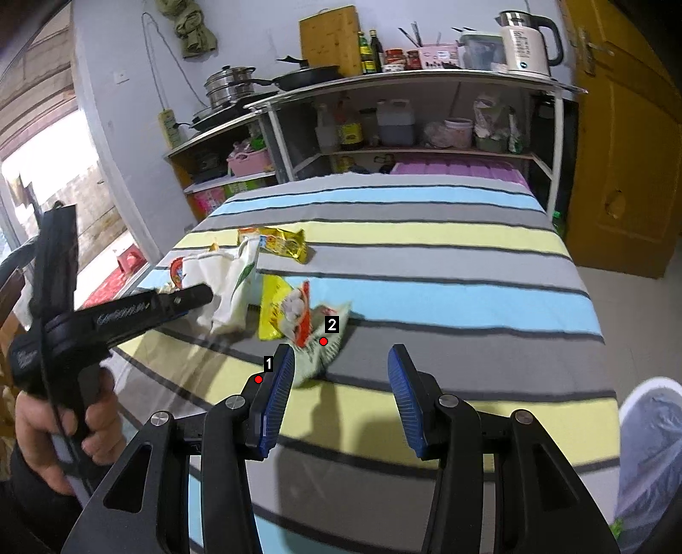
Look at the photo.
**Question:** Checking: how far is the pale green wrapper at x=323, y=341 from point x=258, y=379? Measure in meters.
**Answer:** 0.092 m

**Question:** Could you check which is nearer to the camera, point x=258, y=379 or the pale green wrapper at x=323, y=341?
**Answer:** point x=258, y=379

